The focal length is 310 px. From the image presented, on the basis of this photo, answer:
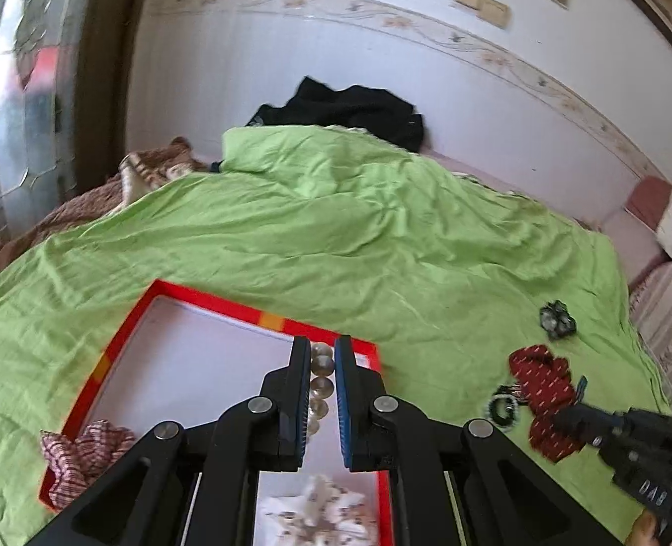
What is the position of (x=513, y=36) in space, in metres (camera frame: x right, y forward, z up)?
(0.530, 0.574, 0.680)

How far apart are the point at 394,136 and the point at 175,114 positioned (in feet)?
2.405

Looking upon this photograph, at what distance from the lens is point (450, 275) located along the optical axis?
1.812 feet

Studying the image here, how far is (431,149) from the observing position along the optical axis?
81.4 cm

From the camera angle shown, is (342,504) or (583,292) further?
(583,292)

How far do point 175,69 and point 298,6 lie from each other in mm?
452

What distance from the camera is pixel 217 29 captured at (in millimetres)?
668

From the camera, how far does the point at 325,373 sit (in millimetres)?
118

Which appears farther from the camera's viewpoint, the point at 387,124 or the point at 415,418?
the point at 387,124

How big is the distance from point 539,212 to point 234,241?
684 mm

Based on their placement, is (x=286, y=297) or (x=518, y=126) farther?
(x=518, y=126)

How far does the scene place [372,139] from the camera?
617 millimetres

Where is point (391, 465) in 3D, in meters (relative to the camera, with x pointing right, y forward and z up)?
(0.015, 0.066, -0.049)

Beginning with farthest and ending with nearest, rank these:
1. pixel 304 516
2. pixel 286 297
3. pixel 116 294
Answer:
pixel 286 297, pixel 116 294, pixel 304 516

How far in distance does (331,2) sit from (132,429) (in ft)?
3.268

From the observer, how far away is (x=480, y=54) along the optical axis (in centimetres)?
63.2

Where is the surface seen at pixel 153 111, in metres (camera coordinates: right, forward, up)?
(-0.639, 0.827, 0.570)

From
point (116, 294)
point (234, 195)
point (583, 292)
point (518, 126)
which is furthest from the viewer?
point (518, 126)

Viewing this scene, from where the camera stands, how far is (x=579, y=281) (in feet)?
1.930

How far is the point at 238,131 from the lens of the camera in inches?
23.66

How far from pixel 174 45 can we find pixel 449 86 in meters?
0.881

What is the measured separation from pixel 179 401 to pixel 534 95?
1.069 metres

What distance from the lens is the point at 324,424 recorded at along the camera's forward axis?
265mm
